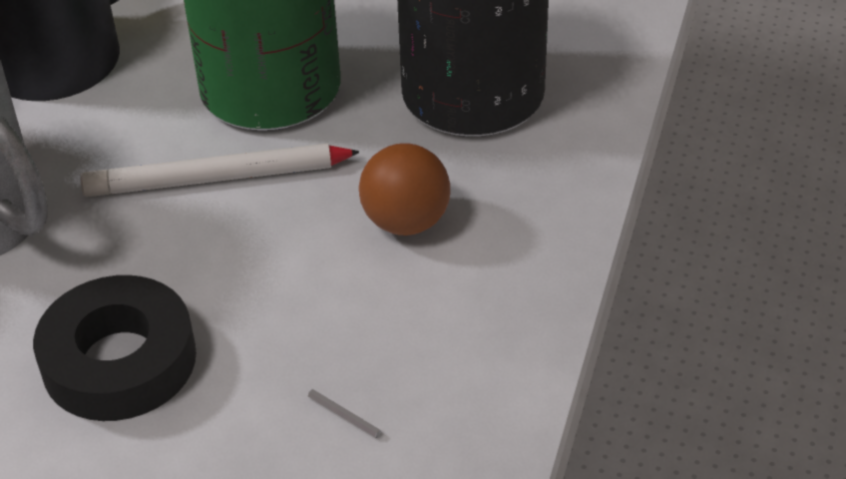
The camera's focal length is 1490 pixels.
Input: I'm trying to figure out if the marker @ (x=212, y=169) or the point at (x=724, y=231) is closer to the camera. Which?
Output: the marker @ (x=212, y=169)
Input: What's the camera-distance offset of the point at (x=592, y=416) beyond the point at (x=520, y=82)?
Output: ~69.5 cm
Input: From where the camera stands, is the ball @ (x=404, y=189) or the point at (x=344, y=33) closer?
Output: the ball @ (x=404, y=189)
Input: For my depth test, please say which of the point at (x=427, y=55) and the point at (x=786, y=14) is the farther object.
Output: the point at (x=786, y=14)
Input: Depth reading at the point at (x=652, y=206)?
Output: ~162.4 cm
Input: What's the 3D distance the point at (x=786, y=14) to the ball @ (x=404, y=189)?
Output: ~129.9 cm
